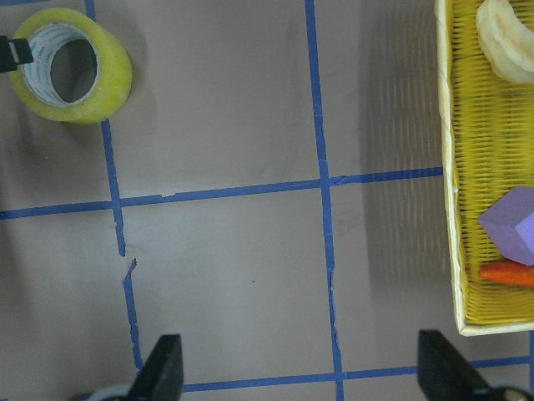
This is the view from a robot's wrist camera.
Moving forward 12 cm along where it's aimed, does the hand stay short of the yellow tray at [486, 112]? Yes.
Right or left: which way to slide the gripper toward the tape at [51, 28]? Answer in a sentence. In the photo, the tape at [51, 28] is found to the left of the gripper.
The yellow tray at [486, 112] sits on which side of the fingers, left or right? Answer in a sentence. In the photo, the yellow tray at [486, 112] is found to the right of the gripper.
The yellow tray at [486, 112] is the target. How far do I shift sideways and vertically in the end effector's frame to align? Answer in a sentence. The in-plane displacement from the gripper axis to the yellow tray at [486, 112] amounts to 22.5 cm right and 12.8 cm up.
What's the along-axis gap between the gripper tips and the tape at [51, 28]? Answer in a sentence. Projected onto the approach axis, the distance from the fingertips to the tape at [51, 28] comes to 25.4 cm.
